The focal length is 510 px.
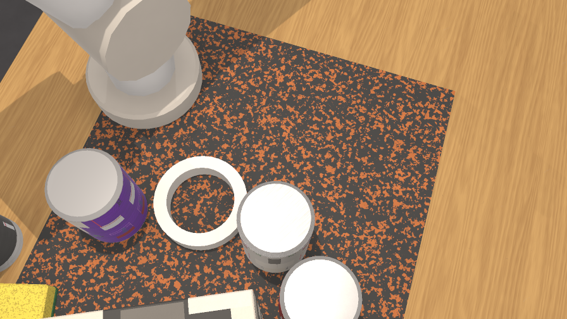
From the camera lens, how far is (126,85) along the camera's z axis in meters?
0.57

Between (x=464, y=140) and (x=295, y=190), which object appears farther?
(x=464, y=140)

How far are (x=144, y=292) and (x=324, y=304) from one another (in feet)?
0.71

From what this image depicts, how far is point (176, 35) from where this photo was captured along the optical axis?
1.692 feet

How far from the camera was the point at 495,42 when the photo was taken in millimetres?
674

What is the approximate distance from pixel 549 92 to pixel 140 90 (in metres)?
0.51

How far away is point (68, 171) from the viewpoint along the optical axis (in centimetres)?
48.4

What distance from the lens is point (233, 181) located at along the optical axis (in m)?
0.57

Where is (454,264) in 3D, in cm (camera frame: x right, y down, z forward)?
(19.3, 11.8, 57.1)

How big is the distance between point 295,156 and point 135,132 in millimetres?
198

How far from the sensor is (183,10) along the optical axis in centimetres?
49.7

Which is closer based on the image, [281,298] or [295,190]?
[281,298]

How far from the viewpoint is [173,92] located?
59.9 cm

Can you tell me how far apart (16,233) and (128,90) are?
0.656ft

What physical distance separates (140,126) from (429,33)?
1.297 ft

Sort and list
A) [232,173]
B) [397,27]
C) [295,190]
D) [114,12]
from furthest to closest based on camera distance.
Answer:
[397,27] → [232,173] → [295,190] → [114,12]

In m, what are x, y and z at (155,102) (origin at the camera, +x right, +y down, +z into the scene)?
(-0.150, -0.067, 0.594)

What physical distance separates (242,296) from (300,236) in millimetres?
180

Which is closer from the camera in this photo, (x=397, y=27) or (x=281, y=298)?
(x=281, y=298)

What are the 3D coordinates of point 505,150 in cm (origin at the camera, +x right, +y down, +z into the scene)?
(27.2, -1.0, 62.0)

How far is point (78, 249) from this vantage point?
0.57 m

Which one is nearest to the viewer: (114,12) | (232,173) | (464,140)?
(114,12)

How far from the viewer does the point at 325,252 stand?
1.876 ft
